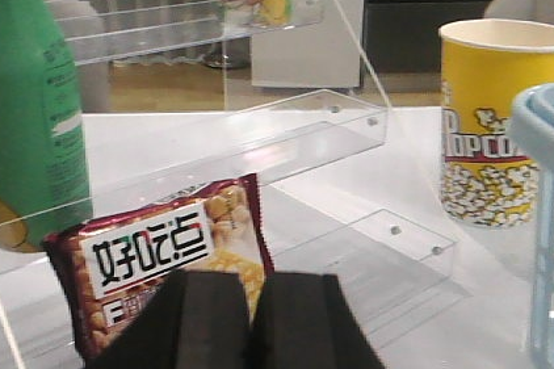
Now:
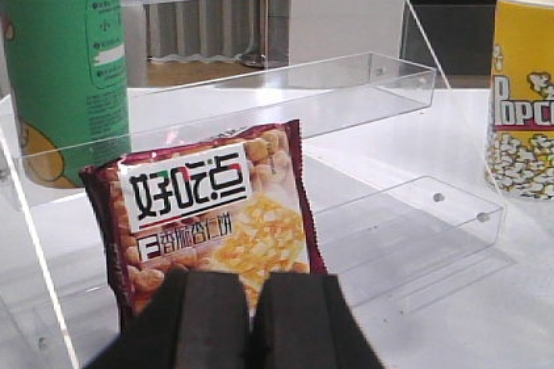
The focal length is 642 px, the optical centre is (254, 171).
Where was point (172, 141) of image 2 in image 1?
[133, 200]
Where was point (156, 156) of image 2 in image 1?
[118, 222]
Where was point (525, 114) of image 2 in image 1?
[474, 147]
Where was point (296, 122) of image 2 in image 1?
[253, 176]
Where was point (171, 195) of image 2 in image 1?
[134, 259]
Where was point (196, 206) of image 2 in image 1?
[158, 268]
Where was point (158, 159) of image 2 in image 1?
[119, 225]
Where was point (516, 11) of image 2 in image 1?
[461, 51]
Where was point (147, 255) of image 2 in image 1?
[113, 319]
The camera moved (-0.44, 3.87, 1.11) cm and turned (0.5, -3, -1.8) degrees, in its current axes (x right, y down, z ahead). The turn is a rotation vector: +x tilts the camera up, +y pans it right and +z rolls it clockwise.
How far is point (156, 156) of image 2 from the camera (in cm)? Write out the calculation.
Same point in image 1: (118, 222)
Lens distortion: small
Corrected for the turn = (118, 222) rotated by (-0.5, 3, 1.8) degrees = (151, 223)
Parallax in y = 223 − 156 = 67 px
Pixels from centre = 223 − 171 = 52 px
Depth = (focal length × move down − pixels from centre × move ahead) / parallax = (642 × 3.87 − 52 × 1.11) / 67 = (2484.54 − 57.72) / 67 = 2426.82 / 67 = 36.2 cm
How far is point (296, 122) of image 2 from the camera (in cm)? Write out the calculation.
Same point in image 1: (253, 176)
Lens distortion: small
Corrected for the turn = (253, 176) rotated by (-0.5, 3, 1.8) degrees = (286, 182)
Parallax in y = 182 − 122 = 60 px
Pixels from centre = 182 − 171 = 11 px
Depth = (focal length × move down − pixels from centre × move ahead) / parallax = (642 × 3.87 − 11 × 1.11) / 60 = (2484.54 − 12.21) / 60 = 2472.33 / 60 = 41.2 cm
